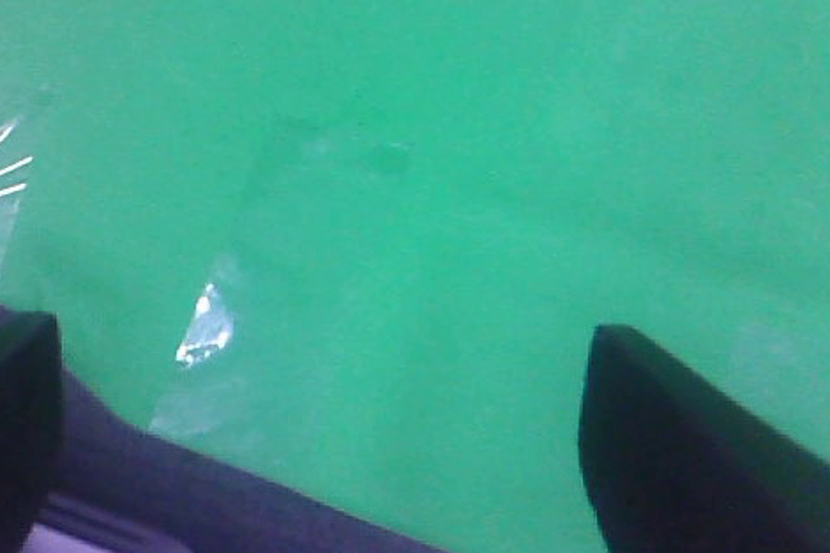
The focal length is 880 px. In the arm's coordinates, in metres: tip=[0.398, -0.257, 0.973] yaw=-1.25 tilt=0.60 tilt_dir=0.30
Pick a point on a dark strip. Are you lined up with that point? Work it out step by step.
Dark strip: at (209, 537)
Where the gripper would land if lowered straight down: (304, 370)
Offset right in the picture ≈ -0.034 m
Offset up in the picture ≈ -0.059 m
Picture right, in the arm's axes = (cos(yaw), sin(yaw)) = (cos(-1.25), sin(-1.25)) = (0.315, -0.949)
Picture up, in the arm's axes = (-sin(yaw), cos(yaw)) = (0.949, 0.315)
Move = offset right × picture right + offset up × picture up = -0.034 × (0.315, -0.949) + (-0.059) × (0.949, 0.315) = (-0.067, 0.014) m
Target = tip + move = (0.398, -0.257) + (-0.067, 0.014) = (0.331, -0.243) m
Distance to move = √((-0.067)² + 0.014²) = 0.068 m
Lined up (within 0.02 m)? 0.068 ≥ 0.02, so no
